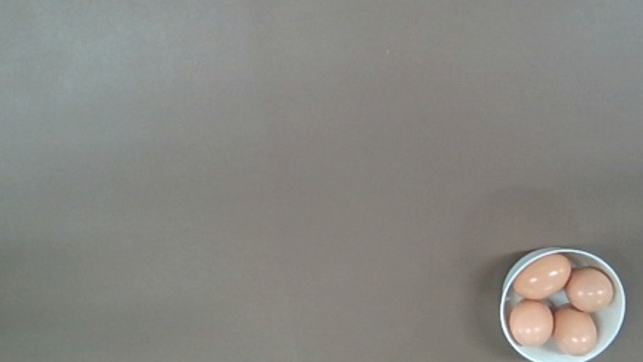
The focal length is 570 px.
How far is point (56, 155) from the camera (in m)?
0.569
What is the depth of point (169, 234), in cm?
58.2
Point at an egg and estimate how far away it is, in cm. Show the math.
Position in the image: (543, 277)
Edge pixels: (517, 292), (569, 263)
Apparent size = sqrt((569 - 517)**2 + (292 - 263)**2) = 60 px
True size ~ 5.8 cm
Depth = focal length * true size / apparent size = 570 * 5.8 / 60 = 55.1 cm
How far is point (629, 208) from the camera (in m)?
0.569
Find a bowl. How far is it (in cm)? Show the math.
Position in the image: (609, 320)
Edge pixels: (501, 307), (624, 307)
Apparent size = 624 - 501 = 123 px
True size ~ 11.7 cm
Depth = focal length * true size / apparent size = 570 * 11.7 / 123 = 54.2 cm
